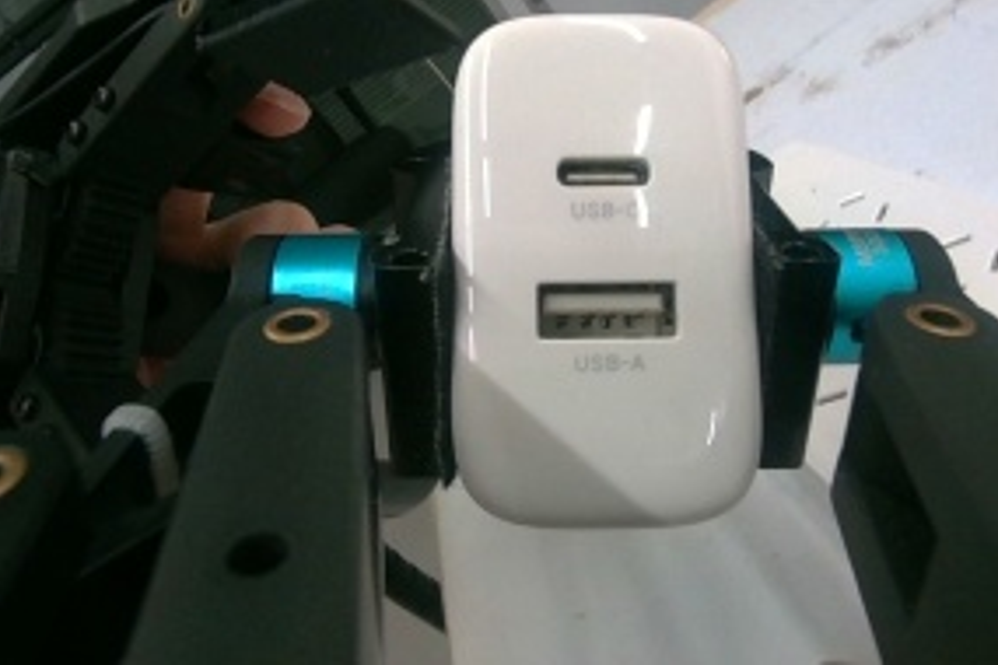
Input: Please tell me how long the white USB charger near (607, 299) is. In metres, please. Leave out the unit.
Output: 0.061
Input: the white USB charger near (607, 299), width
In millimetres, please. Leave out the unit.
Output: 34
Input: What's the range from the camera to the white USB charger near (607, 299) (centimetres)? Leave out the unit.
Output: 8.8
